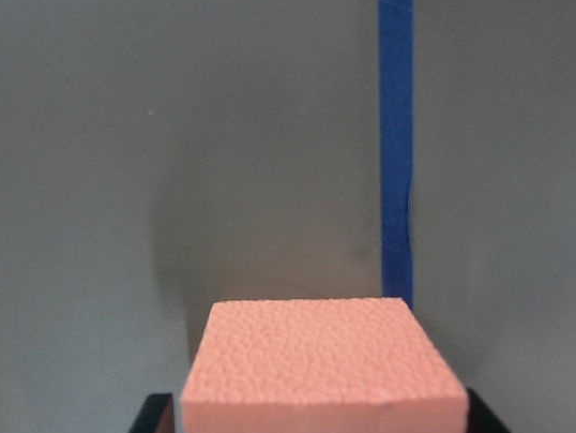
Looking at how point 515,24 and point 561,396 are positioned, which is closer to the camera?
point 515,24

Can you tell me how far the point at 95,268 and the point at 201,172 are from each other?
4.6 cm

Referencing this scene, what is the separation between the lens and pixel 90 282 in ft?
0.516

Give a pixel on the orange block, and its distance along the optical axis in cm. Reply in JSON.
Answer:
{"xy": [324, 392], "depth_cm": 10.4}

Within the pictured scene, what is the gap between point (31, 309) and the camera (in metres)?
0.158

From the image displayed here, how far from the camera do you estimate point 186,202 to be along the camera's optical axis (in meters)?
0.154

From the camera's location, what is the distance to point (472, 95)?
0.151 meters

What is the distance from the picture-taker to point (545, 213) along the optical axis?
0.519ft

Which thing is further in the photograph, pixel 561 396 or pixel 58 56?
pixel 561 396

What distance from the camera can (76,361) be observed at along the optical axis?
16.1 centimetres

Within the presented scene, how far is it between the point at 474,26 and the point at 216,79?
0.253ft

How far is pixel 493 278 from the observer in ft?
0.529

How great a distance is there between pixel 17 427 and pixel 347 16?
0.171 m

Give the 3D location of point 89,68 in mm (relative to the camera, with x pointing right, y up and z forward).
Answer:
(-59, 44, 146)

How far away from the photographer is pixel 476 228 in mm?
158

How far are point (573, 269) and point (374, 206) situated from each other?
0.222ft

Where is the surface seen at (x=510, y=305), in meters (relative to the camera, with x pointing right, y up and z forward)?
(0.072, -0.029, 0.163)
